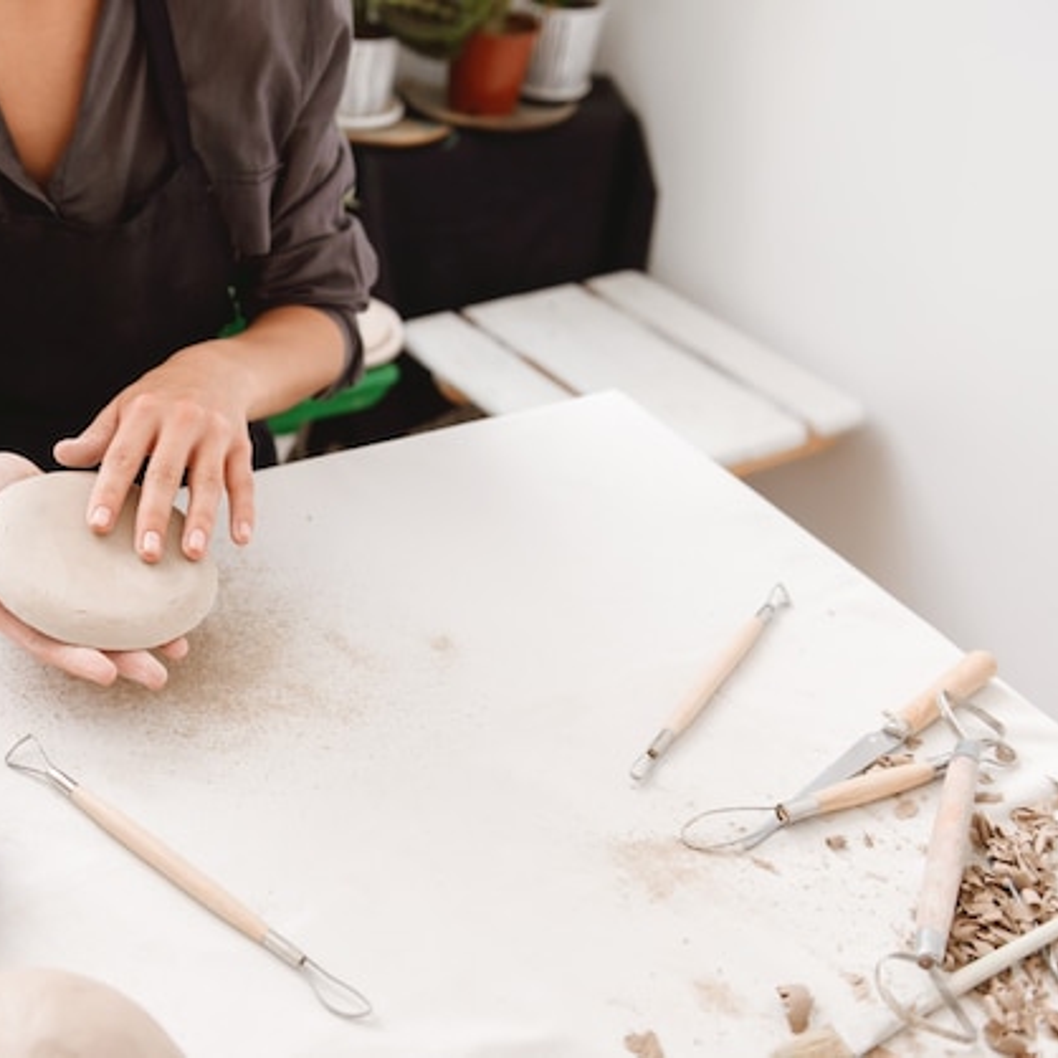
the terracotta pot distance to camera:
1480 millimeters
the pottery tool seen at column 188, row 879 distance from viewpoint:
758 millimeters
